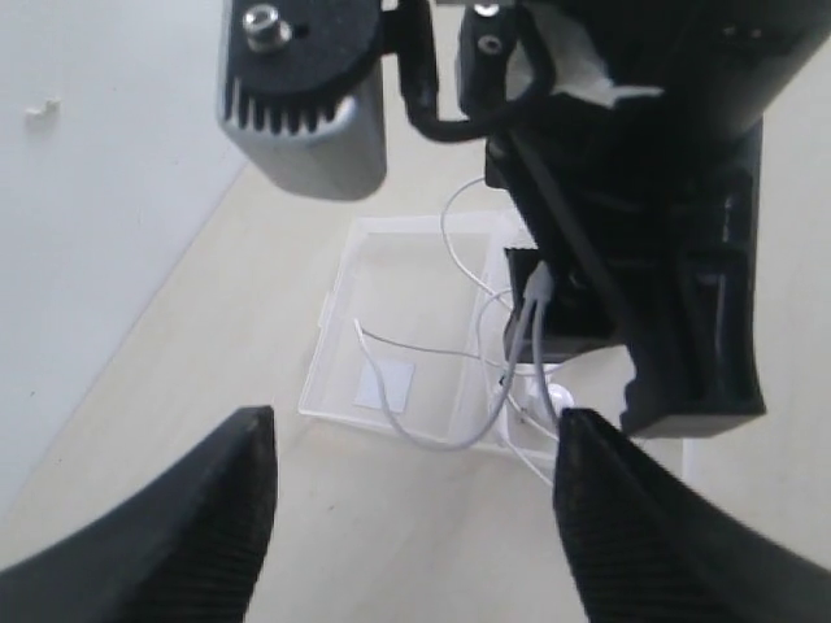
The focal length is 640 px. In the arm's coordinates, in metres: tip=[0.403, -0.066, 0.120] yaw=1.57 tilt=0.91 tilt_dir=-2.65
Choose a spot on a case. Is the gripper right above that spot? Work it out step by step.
Case: at (391, 278)
Going straight down, the gripper lands at: (630, 508)
Gap right in the image: about -0.112 m
Gap up in the image: about 0.122 m
Image right, in the arm's axes = (cos(yaw), sin(yaw)) = (cos(1.57), sin(1.57)) = (0.001, 1.000)
Image up, in the arm's axes = (-sin(yaw), cos(yaw)) = (-1.000, 0.001)
Move = gap right * image right + gap up * image up = -0.112 * (0.001, 1.000) + 0.122 * (-1.000, 0.001) = (-0.122, -0.112) m
Target = tip + move = (0.403, -0.066) + (-0.122, -0.112) = (0.281, -0.178) m
Distance to move = sqrt((-0.122)^2 + (-0.112)^2) = 0.166 m
Lined up (within 0.02 m)? 0.166 >= 0.02, so no
